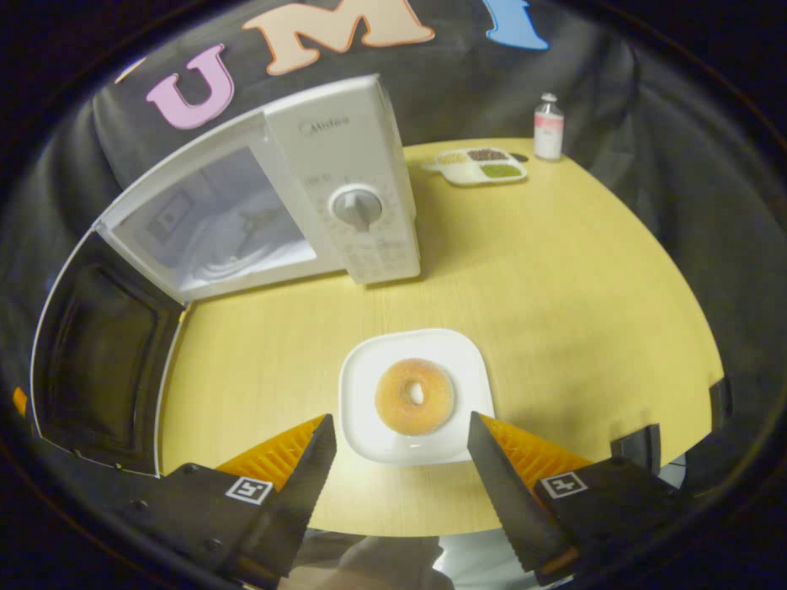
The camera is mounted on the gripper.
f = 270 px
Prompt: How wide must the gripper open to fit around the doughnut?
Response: 0.07 meters

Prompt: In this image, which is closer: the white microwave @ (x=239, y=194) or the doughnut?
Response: the doughnut

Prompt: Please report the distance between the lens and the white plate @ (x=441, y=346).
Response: 0.26 meters

